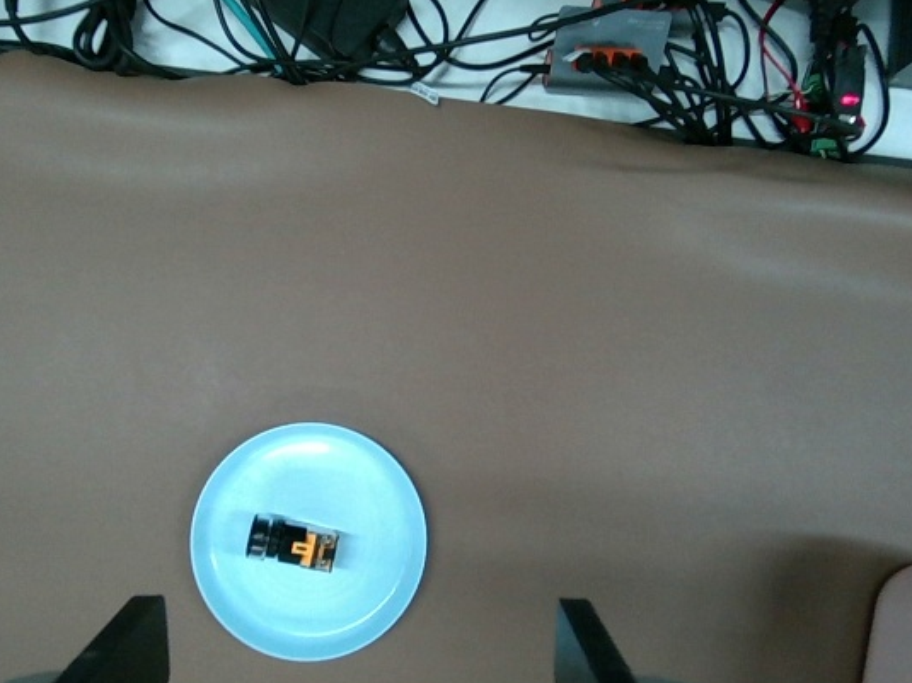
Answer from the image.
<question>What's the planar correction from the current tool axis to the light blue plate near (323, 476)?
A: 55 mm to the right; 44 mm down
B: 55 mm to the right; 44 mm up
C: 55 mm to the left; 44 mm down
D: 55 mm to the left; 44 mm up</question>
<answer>C: 55 mm to the left; 44 mm down</answer>
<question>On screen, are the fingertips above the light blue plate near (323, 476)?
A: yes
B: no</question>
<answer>B: no</answer>
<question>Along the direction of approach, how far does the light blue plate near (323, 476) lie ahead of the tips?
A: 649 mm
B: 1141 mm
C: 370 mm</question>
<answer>C: 370 mm</answer>
